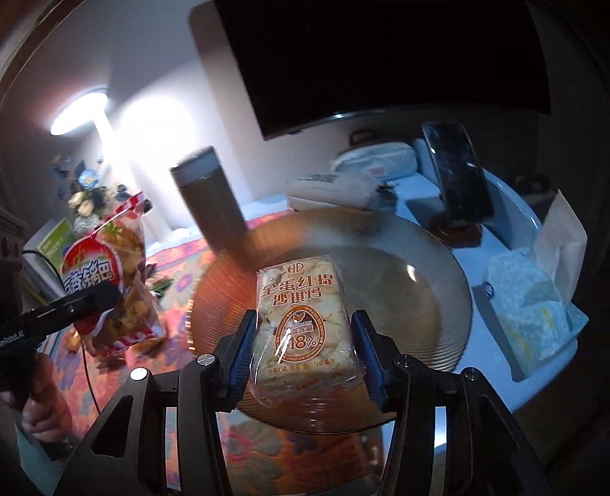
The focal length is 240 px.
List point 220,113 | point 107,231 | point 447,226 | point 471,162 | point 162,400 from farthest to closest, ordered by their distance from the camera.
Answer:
point 220,113
point 447,226
point 471,162
point 107,231
point 162,400

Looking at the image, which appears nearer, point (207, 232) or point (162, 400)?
point (162, 400)

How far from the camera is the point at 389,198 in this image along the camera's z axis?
0.31 metres

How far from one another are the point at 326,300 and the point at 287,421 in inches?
3.43

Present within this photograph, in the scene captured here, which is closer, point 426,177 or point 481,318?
point 481,318

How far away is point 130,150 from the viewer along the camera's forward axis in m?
0.45

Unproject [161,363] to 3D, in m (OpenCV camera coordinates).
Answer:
(-0.203, 0.156, 0.267)

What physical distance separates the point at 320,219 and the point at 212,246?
160 mm

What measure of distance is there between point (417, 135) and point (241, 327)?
24.32 inches

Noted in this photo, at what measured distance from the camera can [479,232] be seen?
281 mm

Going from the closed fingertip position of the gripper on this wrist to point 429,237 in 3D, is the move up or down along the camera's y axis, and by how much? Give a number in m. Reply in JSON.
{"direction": "up", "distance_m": 0.057}

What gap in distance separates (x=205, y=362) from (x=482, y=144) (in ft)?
2.67

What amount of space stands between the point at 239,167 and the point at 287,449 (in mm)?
567

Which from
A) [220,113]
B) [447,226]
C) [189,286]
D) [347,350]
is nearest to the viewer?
[347,350]

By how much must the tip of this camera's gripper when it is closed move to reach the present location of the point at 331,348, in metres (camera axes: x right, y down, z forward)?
(0.010, 0.002, -0.038)

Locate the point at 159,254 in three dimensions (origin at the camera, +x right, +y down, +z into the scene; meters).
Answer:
(-0.338, 0.000, 0.479)

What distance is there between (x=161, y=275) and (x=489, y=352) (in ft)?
1.88

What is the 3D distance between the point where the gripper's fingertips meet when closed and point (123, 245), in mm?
142

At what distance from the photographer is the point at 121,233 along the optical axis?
0.14m

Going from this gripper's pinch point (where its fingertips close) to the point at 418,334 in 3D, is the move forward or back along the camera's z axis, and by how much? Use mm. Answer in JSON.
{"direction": "forward", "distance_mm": 78}

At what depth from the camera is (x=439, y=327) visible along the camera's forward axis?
0.20 meters

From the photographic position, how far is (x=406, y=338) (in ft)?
0.69

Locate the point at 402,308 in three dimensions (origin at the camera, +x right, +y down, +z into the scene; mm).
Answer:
(111, 60, 242)

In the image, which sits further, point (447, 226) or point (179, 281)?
point (179, 281)

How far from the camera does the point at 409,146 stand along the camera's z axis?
44.3 cm

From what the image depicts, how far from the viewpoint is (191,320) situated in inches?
7.72

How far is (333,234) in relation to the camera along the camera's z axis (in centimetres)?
32.2
